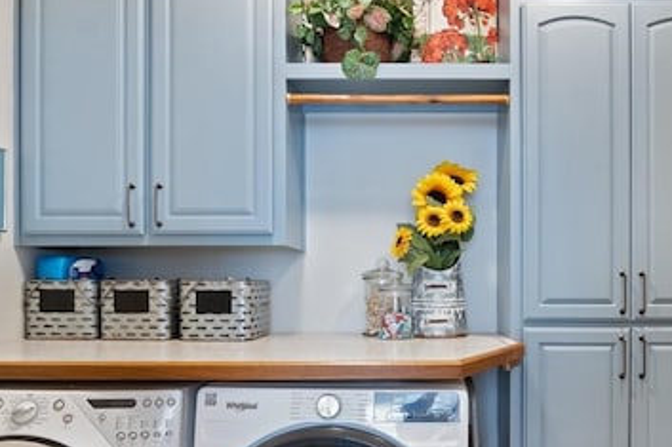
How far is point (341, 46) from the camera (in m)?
2.12
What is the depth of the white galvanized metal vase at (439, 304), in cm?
212.9
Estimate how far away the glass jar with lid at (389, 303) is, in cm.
217.4
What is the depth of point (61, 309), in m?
2.13
